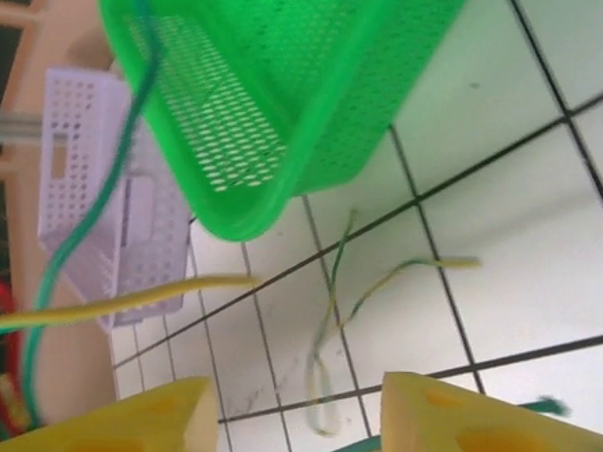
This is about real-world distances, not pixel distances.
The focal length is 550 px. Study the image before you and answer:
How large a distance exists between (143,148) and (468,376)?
350 mm

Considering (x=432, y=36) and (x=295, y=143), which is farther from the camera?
(x=432, y=36)

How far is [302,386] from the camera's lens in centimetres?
42.9

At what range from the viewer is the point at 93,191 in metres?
0.807

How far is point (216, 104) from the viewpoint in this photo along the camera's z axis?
42.7 cm

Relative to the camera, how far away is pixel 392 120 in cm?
34.5

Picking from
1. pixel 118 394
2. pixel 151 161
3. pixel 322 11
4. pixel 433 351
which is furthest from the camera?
pixel 118 394

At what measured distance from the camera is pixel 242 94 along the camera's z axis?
44.5 cm

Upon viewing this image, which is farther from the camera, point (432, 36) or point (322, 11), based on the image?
point (322, 11)

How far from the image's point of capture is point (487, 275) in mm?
297

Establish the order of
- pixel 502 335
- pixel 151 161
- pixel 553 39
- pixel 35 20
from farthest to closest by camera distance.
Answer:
pixel 35 20
pixel 151 161
pixel 502 335
pixel 553 39

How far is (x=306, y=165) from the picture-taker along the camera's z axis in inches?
10.69

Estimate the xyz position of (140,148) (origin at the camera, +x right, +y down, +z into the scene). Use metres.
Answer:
(-0.151, -0.073, 0.506)

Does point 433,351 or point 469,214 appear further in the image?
point 433,351

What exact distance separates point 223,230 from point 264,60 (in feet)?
0.613

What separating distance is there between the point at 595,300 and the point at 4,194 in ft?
2.849

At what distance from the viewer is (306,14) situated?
403 millimetres

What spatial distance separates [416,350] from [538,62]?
0.177 m

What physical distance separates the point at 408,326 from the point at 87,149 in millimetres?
611

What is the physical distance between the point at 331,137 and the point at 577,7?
0.433 feet

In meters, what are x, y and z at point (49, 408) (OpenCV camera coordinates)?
(-0.364, 0.263, 0.785)

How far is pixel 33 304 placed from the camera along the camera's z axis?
0.827 m

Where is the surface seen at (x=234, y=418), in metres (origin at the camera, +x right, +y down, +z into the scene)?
(-0.063, 0.179, 0.515)
